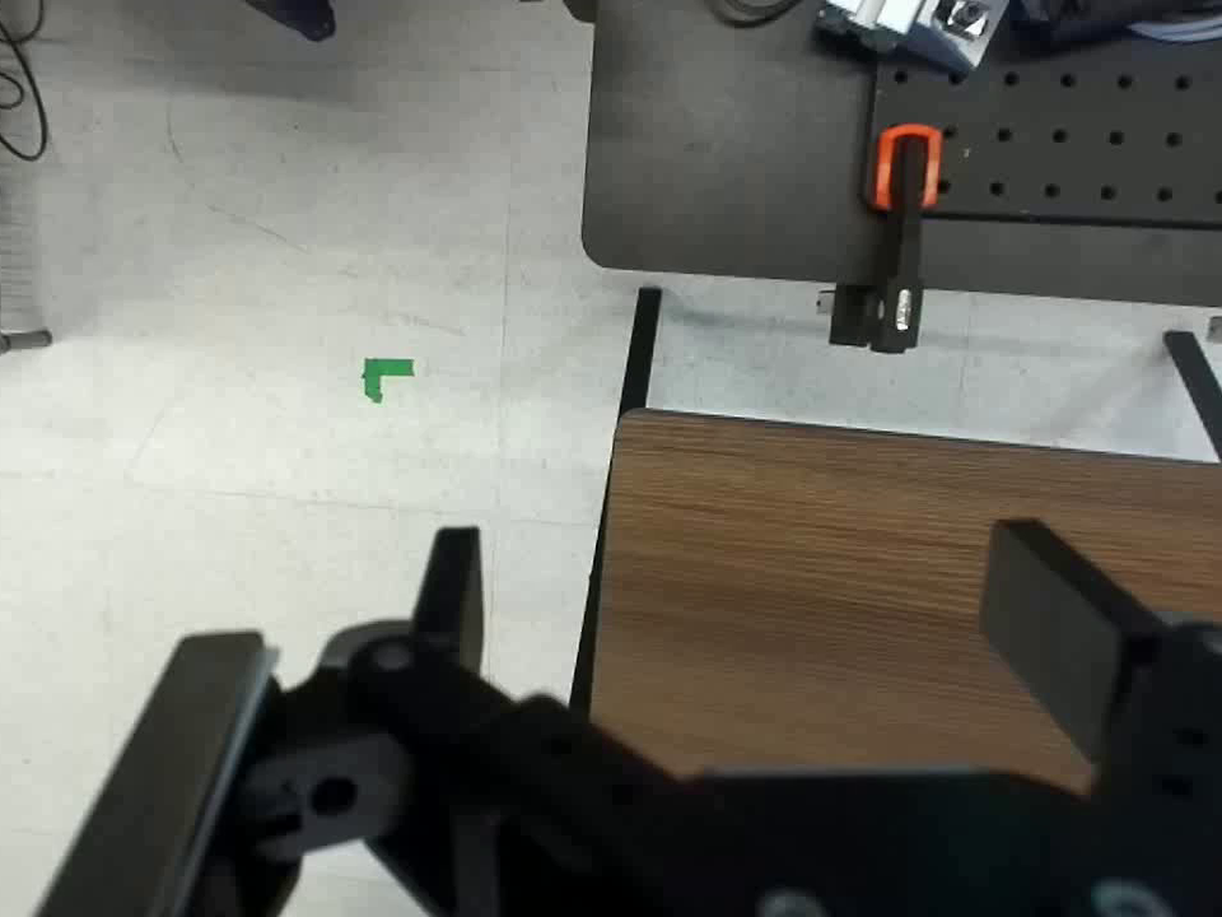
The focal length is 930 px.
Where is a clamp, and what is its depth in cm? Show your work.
Location: (872, 313)
Edge pixels: (871, 348), (901, 125)
Apparent span = √((901 - 871)² + (348 - 125)²) = 225 px
Physical span ≈ 10.9 cm
Distance = focal length × physical span / apparent span = 930 × 10.9 / 225 = 45.1 cm
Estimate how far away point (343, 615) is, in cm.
144.6
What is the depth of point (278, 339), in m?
1.393
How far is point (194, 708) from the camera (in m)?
0.103
